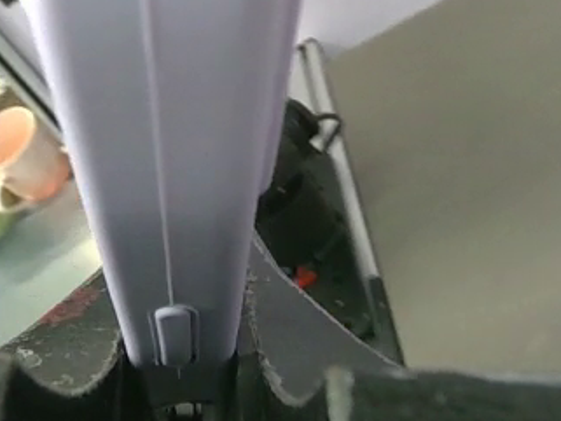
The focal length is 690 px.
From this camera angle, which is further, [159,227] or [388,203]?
[388,203]

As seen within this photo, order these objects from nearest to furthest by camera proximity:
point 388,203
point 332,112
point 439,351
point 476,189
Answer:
1. point 439,351
2. point 476,189
3. point 388,203
4. point 332,112

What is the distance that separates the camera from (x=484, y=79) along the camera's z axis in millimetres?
562

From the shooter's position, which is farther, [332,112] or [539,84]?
[332,112]

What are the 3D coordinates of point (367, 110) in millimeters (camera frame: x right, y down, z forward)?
(78, -90, 619)

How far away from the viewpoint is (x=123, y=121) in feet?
0.180

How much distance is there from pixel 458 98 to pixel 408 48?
4.34 inches

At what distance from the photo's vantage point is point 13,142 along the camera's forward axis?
2.640 feet

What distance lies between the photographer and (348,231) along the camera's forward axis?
1.710ft

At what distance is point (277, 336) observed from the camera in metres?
0.085

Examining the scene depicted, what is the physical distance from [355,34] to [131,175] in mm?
722

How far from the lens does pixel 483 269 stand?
44.5 cm

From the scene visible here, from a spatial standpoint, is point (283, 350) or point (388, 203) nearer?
point (283, 350)

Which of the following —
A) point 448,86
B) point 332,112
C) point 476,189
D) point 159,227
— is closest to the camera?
point 159,227

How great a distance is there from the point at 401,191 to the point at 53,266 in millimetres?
388

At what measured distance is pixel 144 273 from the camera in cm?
7.2

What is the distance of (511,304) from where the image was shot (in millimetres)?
418

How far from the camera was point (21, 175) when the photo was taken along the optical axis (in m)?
0.774

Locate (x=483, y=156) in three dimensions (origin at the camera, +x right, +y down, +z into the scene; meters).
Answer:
(0.145, -0.040, 0.507)

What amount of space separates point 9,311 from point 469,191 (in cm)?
47.5

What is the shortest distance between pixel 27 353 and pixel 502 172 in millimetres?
453

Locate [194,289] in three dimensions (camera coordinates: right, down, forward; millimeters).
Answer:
(-9, 8, 76)
